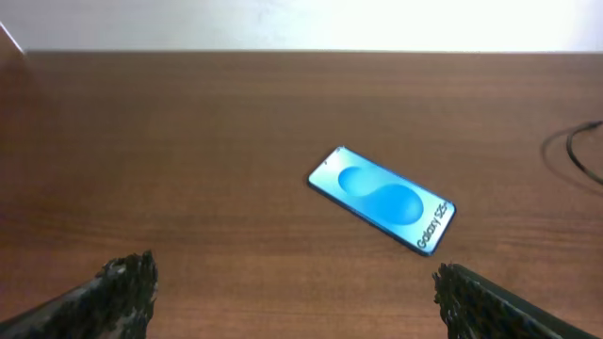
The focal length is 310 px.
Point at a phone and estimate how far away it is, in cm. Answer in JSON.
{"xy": [380, 196], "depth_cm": 34.9}
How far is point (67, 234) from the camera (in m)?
0.33
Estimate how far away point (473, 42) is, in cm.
57.7
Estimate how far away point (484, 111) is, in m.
0.47
